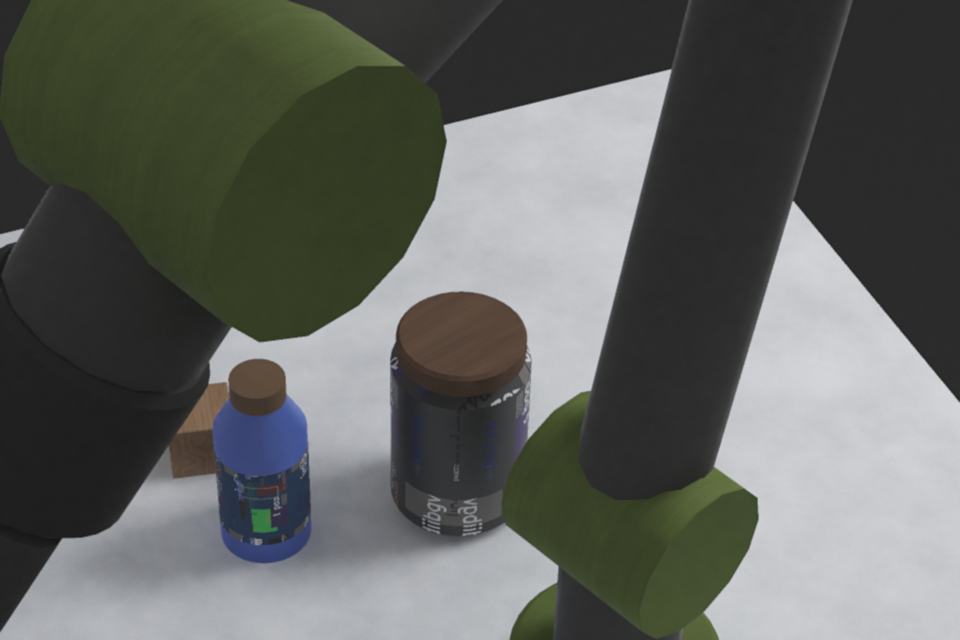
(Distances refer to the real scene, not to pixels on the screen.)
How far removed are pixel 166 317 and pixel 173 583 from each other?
2.054ft

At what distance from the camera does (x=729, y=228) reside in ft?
3.117

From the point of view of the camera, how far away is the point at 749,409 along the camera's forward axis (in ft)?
4.352

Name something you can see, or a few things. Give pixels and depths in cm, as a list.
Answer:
- bottle (262, 465): 117.7 cm

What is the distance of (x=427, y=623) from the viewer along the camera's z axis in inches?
47.30

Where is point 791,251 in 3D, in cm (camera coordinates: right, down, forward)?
(19.9, -4.4, 143.2)

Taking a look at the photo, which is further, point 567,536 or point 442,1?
point 567,536

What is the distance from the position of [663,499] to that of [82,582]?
358mm

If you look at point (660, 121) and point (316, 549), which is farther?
point (316, 549)

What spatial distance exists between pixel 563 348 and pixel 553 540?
1.031 ft

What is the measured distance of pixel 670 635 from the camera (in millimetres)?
1107

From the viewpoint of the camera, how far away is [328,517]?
125.6 cm

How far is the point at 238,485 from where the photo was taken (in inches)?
46.88

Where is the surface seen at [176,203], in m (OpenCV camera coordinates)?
(-0.077, -0.030, 0.573)

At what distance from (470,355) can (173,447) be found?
0.633ft

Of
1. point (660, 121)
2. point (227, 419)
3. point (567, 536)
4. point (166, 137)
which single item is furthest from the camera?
point (227, 419)

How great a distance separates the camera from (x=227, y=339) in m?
1.360

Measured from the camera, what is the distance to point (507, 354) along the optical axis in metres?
1.176
